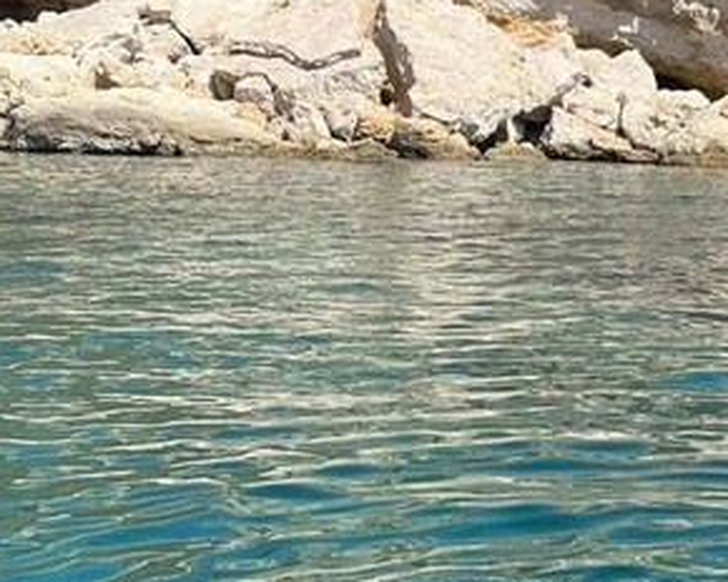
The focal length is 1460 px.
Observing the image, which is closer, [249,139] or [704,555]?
[704,555]

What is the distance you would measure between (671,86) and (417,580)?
102 ft

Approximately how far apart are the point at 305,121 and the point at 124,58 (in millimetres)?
4101

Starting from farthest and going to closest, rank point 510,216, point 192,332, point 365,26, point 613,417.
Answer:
point 365,26
point 510,216
point 192,332
point 613,417

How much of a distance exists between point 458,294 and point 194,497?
5.89m

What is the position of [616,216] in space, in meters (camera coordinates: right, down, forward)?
(3.27, -0.95, 18.76)

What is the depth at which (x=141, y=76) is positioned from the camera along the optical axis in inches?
1125

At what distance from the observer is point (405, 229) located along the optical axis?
16771 millimetres

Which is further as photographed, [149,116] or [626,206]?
[149,116]

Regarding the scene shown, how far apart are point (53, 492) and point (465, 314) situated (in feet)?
16.9

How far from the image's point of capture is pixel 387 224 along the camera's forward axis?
56.4 feet

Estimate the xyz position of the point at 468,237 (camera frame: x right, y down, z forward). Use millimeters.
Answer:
(1163, -602, 16304)

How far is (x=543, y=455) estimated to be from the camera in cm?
767

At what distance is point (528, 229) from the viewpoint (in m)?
17.2

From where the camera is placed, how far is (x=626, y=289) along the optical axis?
13045mm

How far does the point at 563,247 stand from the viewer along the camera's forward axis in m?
15.7

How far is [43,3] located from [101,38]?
6.22 m

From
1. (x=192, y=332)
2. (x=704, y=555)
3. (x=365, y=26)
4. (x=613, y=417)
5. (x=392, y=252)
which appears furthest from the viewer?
(x=365, y=26)

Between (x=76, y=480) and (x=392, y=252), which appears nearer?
(x=76, y=480)

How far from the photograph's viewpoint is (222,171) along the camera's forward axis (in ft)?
76.9

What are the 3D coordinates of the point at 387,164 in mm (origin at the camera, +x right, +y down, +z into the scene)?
(429, -2253, 26016)

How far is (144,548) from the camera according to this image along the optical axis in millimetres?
6281

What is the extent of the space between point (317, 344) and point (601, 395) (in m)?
2.28
